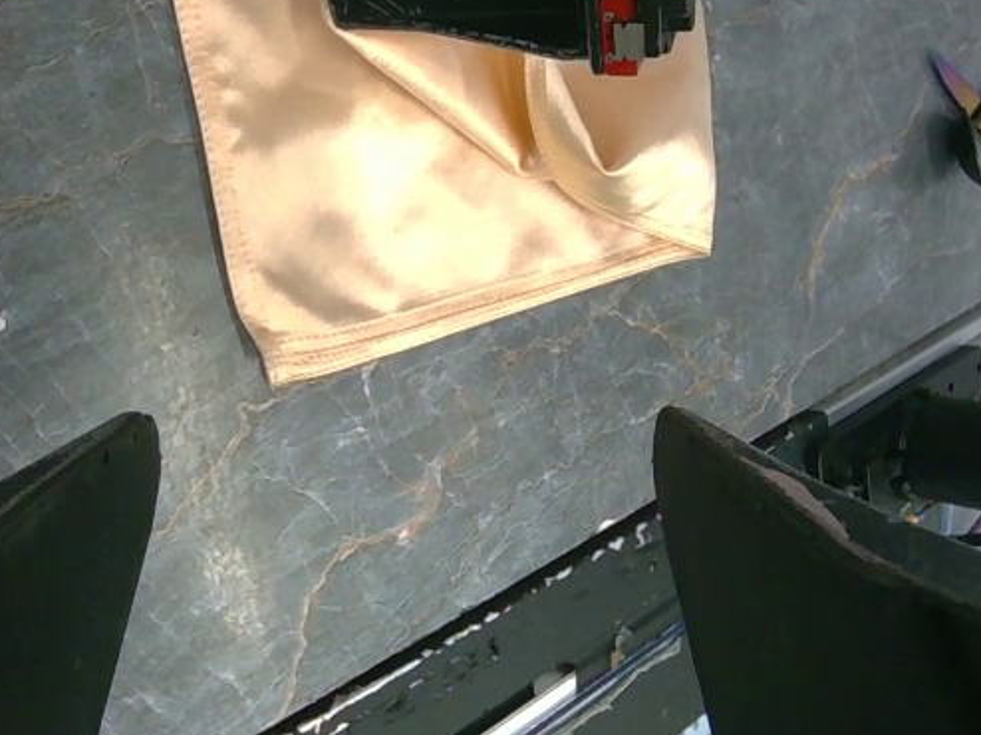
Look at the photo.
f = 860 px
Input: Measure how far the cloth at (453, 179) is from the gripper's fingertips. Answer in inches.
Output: That's about 7.5 inches.
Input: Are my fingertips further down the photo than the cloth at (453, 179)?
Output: Yes.
